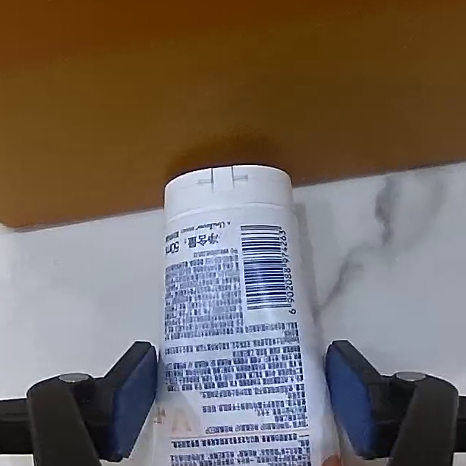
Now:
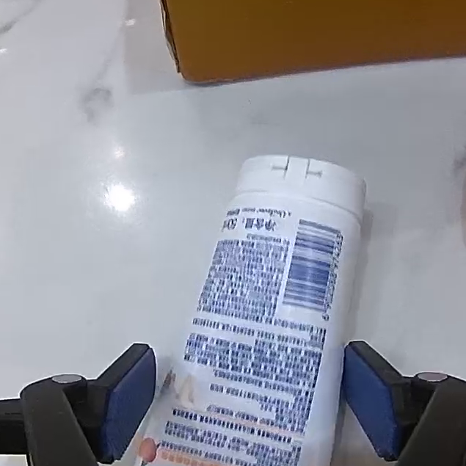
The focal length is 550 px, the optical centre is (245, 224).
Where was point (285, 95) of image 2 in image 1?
[102, 246]
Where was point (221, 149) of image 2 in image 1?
[28, 313]
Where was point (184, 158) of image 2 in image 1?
out of view
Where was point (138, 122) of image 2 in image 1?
out of view
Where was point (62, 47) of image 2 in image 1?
out of view
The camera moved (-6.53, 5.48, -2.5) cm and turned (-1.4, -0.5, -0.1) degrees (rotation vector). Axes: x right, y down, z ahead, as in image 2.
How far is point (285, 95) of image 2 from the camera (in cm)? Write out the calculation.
In image 1: (102, 246)
Lens distortion: small
With the camera's turn undone = (102, 246) rotated by (1.4, 0.5, 0.1) degrees = (107, 232)
Shift in x = 107 − 285 = -178 px
Pixels from centre = 107 − 245 = -138 px
Depth = (focal length × move right − pixels from centre × move ahead) / shift = (550 × (-6.53) − (-138) × (-2.5)) / (-178) = (-3591.5 − 345) / (-178) = -3936.5 / (-178) = 22.1 cm
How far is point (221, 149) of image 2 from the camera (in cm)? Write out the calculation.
In image 1: (28, 313)
Lens distortion: too large to triangulate
Depth by eye ≈ 20.5 cm
